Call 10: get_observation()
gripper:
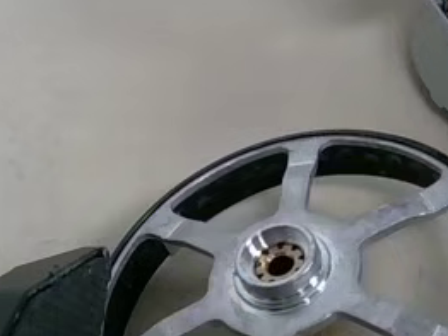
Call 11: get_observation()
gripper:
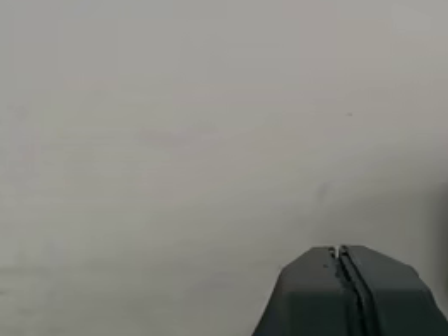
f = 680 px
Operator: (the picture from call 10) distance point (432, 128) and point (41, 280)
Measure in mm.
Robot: 136
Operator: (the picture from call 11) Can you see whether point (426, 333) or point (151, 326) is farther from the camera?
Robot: point (151, 326)
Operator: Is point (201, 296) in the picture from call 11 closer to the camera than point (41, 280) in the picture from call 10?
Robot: No
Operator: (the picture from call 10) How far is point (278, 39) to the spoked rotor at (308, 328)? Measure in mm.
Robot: 121
